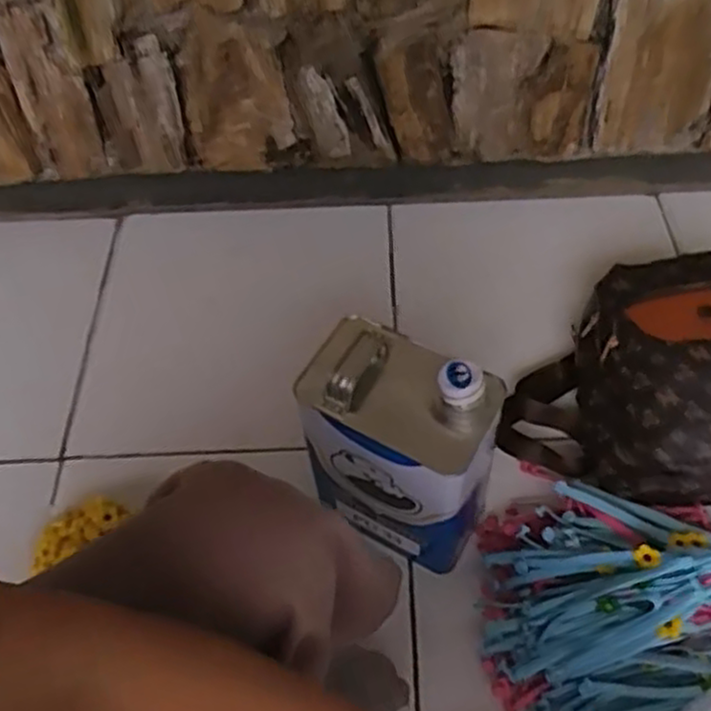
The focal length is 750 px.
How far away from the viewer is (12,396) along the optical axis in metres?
1.23

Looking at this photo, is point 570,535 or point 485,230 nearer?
point 570,535

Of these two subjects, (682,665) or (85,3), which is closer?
(682,665)

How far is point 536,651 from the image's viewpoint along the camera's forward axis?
2.308 ft

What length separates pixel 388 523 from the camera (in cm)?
74.4

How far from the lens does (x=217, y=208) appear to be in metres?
1.08

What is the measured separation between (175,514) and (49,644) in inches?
4.82

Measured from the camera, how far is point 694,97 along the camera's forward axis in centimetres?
95.9

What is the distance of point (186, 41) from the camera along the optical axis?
35.22 inches

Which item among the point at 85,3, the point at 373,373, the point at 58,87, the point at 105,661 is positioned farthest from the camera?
the point at 58,87

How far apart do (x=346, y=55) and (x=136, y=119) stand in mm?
291

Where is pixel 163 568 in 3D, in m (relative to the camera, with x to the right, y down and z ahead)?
(-0.097, 0.108, 0.393)

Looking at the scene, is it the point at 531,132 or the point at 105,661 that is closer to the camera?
the point at 105,661

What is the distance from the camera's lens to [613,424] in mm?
804

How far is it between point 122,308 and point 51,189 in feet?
0.67

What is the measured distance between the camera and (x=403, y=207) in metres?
1.07

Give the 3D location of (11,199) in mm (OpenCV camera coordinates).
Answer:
(-477, -217, 1054)

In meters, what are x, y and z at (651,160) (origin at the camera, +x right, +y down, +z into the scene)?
(0.418, -0.276, 1.032)

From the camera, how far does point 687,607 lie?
65.6 centimetres

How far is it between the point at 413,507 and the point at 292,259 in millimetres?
539

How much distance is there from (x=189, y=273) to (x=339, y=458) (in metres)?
0.55

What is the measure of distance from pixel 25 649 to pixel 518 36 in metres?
0.84

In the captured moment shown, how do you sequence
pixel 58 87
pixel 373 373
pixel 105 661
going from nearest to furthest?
pixel 105 661
pixel 373 373
pixel 58 87
